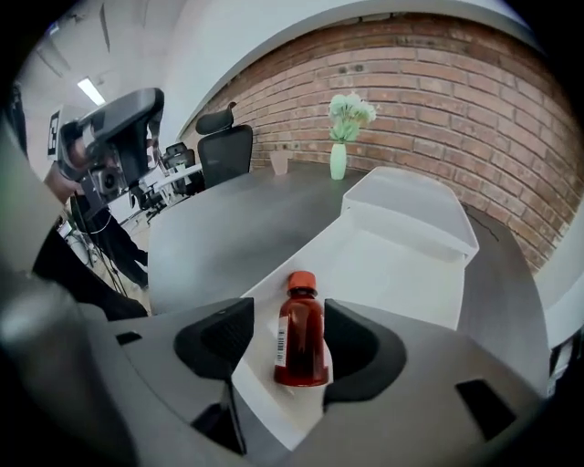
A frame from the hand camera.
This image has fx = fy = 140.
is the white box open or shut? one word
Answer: open
The open box at pixel [406, 204] and the small red bottle at pixel [301, 343]: which of them is farther from the lens? Format: JSON
Answer: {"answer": "open box"}
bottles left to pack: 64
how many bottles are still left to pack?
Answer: 64 bottles
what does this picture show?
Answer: a gripper's black fingers are around a small reddish-brown bottle over a white open box on a grey table, with a vase of flowers and a brick wall behind.
Is the spot at pixel [383, 203] more remote from the camera than the spot at pixel [247, 304]? Format: JSON
Answer: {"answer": true}
Depth estimate for the spot at pixel [331, 129], please. (in cm) Format: JSON
Answer: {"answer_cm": 39.9}
Can you see whether the spot at pixel [186, 127] or the spot at pixel [289, 260] is farther from the camera? Format: JSON
Answer: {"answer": "spot at pixel [186, 127]"}
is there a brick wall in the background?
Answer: yes, there is
